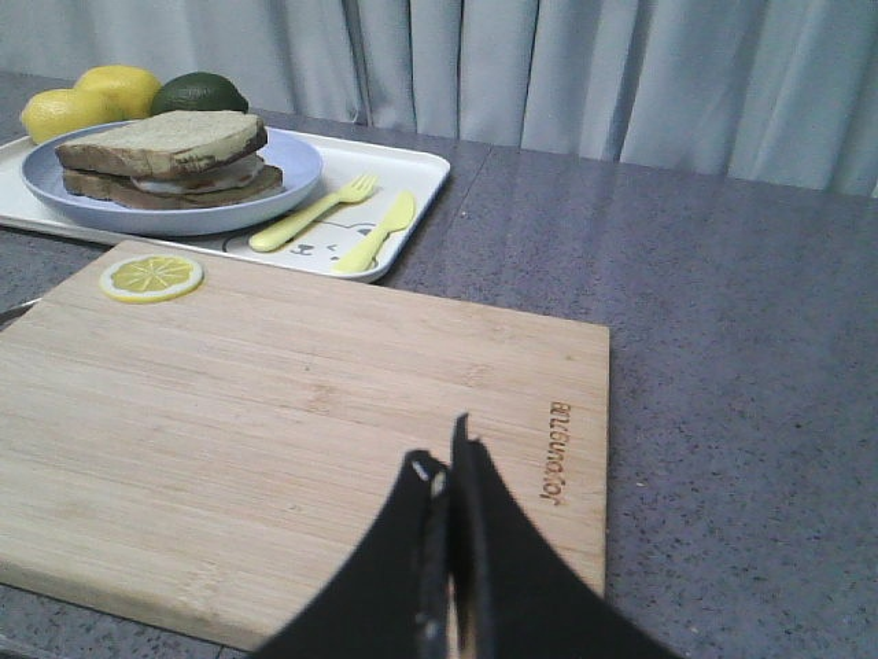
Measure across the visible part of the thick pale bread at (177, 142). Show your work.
Physical size: about 14.0 cm
Edge pixels: (77, 169), (262, 121)
Size in pixels = sqrt((262 - 77)^2 + (169 - 121)^2) = 191 px
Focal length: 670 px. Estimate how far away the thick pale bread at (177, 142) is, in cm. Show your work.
Depth = focal length * physical size / size in pixels = 670 * 14.0 / 191 = 49.1 cm
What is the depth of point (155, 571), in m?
0.251
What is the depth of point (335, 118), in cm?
78.8
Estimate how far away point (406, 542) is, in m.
0.083
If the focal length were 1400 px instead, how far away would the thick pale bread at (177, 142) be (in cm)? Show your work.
Depth = focal length * physical size / size in pixels = 1400 * 14.0 / 191 = 102.6 cm
